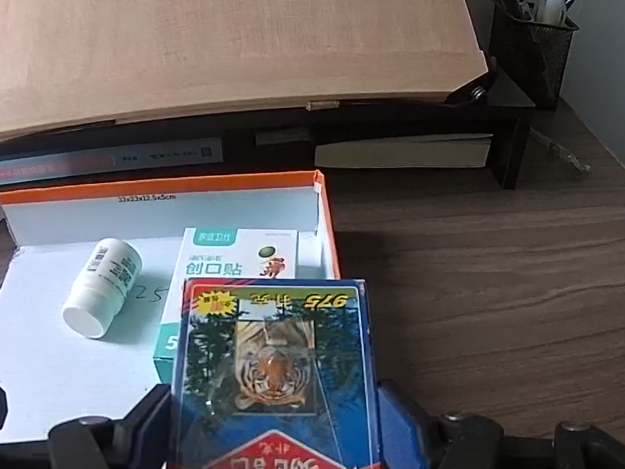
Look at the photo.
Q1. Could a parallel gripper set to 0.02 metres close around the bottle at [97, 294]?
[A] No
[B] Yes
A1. [A]

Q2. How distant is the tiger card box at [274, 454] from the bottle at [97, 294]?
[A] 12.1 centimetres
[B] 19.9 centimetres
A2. [B]

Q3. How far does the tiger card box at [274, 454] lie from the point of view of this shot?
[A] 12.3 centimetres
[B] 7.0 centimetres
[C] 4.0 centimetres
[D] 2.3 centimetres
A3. [A]

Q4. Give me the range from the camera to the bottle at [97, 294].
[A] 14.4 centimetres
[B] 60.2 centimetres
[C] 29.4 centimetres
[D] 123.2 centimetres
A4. [C]

